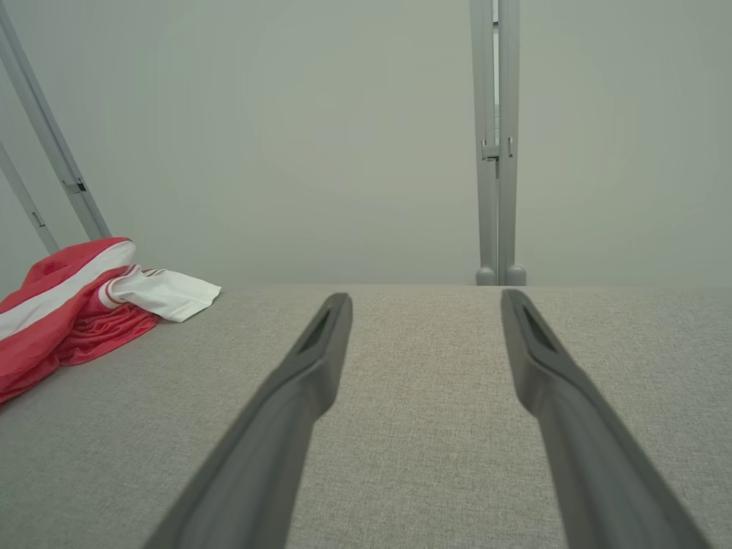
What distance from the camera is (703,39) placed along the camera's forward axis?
46.6cm

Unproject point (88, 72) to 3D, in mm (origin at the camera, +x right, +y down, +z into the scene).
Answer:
(-568, -415, 811)

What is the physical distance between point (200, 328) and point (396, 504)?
333mm

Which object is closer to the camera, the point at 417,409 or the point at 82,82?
the point at 417,409

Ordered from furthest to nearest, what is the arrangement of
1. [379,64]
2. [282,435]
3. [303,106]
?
[303,106] > [379,64] > [282,435]

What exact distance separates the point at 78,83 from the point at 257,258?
1.675 feet

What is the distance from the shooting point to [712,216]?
0.560 metres

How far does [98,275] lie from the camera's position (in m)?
0.493

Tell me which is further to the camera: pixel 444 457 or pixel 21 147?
pixel 21 147

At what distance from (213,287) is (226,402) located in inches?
10.22

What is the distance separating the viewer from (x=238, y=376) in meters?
0.376

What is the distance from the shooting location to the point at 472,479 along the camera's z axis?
0.234 metres

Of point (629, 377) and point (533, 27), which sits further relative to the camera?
point (533, 27)

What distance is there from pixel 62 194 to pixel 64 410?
765 millimetres

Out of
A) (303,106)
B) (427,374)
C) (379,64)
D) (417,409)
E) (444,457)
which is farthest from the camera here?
(303,106)

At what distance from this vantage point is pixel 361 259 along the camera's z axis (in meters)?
0.825

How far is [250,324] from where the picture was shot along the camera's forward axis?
0.463 metres

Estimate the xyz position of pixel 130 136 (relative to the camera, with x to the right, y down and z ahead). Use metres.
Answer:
(-0.504, -0.298, 0.855)

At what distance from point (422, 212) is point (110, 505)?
23.87 inches

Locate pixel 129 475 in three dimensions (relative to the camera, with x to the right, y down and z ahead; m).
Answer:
(-0.179, 0.152, 0.301)

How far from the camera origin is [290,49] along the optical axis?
665 millimetres

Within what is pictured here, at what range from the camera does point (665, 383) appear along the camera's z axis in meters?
0.266

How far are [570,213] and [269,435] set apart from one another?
27.79 inches
